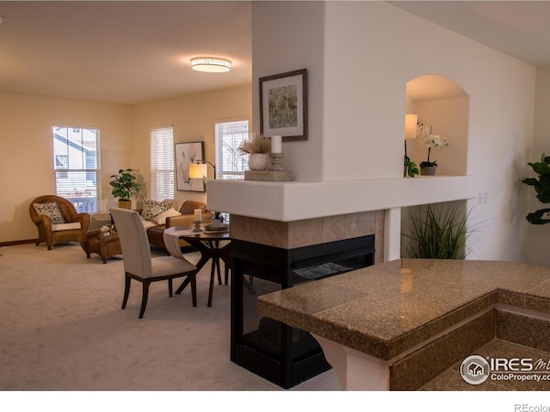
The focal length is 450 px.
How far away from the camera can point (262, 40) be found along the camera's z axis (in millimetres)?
3083

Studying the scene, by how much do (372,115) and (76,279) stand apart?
418cm

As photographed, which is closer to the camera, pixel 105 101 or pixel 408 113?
pixel 408 113

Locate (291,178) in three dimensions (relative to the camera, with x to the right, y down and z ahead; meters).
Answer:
(0.10, -0.18, 2.89)

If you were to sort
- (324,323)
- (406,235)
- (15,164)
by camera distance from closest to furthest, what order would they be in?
(324,323), (406,235), (15,164)

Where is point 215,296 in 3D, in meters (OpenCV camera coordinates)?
(-0.63, 0.97, 4.82)

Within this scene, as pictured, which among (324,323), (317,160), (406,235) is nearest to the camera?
(324,323)

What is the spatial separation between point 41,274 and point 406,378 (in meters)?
5.76

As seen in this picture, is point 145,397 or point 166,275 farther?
point 166,275

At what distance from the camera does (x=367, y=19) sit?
9.75 ft

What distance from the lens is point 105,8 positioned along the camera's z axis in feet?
11.0

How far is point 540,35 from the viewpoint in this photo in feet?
12.5

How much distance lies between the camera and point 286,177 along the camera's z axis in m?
2.85

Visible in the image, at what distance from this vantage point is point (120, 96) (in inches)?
309

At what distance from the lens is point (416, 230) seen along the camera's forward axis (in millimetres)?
4221

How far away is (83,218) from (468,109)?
6336mm

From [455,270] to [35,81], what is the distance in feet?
22.2

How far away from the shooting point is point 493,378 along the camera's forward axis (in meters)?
1.11

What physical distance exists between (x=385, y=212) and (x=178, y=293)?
261cm

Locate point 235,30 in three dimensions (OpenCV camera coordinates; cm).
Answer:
(-34, -152, 389)

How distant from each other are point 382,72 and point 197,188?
16.2 feet

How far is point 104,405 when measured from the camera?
124 cm

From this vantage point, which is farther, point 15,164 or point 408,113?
point 15,164
